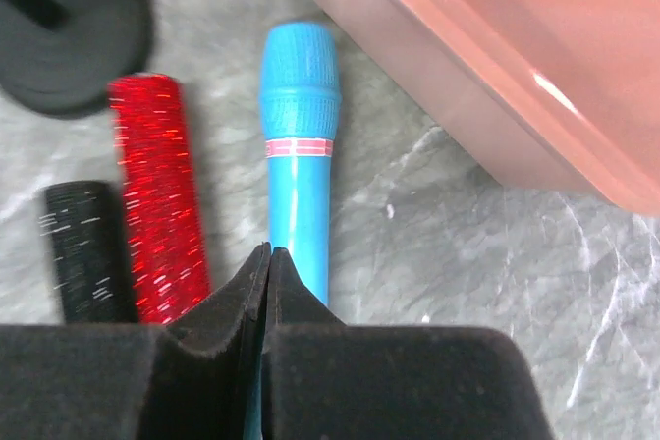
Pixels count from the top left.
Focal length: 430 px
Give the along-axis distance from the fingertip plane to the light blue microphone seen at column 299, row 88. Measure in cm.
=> Along the gripper's pointing direction, the light blue microphone seen at column 299, row 88 lies ahead of the fingertips by 10.3 cm.
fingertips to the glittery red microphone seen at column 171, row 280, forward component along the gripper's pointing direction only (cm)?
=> To be level with the glittery red microphone seen at column 171, row 280, the gripper must still advance 3.0 cm.
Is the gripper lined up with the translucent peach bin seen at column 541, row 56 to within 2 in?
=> no
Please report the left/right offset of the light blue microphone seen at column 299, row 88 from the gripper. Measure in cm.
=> Compared with the fingertips, the light blue microphone seen at column 299, row 88 sits off to the side by 1.1 cm to the right.
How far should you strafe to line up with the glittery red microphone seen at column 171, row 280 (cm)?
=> I need to move sideways to line up with the glittery red microphone seen at column 171, row 280, and the move is 5.5 cm to the left.
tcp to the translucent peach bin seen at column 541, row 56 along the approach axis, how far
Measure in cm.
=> The gripper's remaining advance to be level with the translucent peach bin seen at column 541, row 56 is 4.3 cm.
